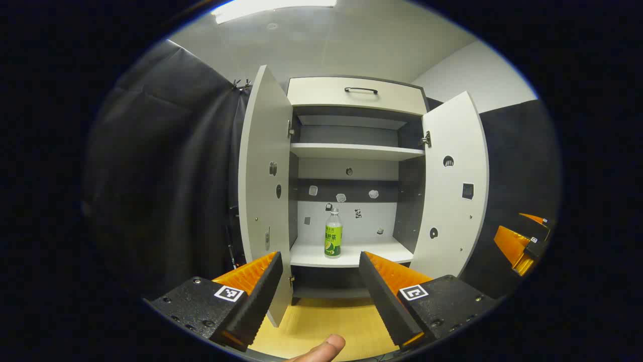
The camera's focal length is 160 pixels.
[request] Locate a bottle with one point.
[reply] (333, 234)
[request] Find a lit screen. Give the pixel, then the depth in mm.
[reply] No lit screen in view, so I can't say.
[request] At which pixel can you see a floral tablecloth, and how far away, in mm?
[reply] I can't see the floral tablecloth here.
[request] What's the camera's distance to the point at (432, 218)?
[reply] 392mm.
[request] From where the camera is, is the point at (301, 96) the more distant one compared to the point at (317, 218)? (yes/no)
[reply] No.
